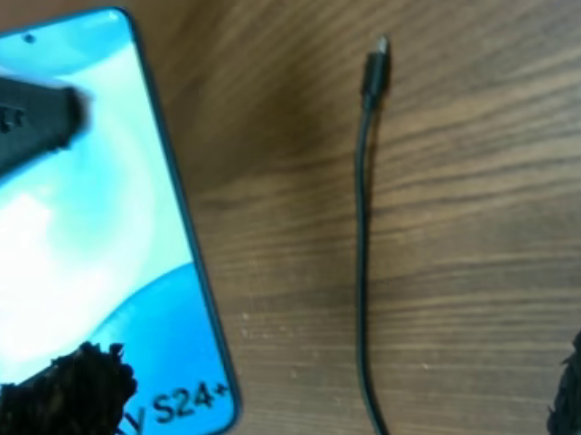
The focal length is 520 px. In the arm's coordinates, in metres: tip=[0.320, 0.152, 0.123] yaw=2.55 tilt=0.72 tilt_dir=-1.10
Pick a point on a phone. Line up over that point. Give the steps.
Phone: pixel (84, 272)
Where the gripper would land: (557, 250)
Offset right in the image ≈ -0.119 m
Offset up in the image ≈ -0.002 m
Image right, in the arm's axes = (cos(yaw), sin(yaw)) = (cos(2.55), sin(2.55)) = (-0.830, 0.558)
Image up, in the arm's axes = (-sin(yaw), cos(yaw)) = (-0.558, -0.830)
Move = offset right × image right + offset up × image up = -0.119 × (-0.830, 0.558) + (-0.002) × (-0.558, -0.830) = (0.100, -0.065) m
Goal = tip + move = (0.320, 0.152) + (0.100, -0.065) = (0.420, 0.087) m
Distance to move = √(0.100² + (-0.065)²) = 0.119 m
Already lined up (within 0.02 m)? 0.119 ≥ 0.02, so no
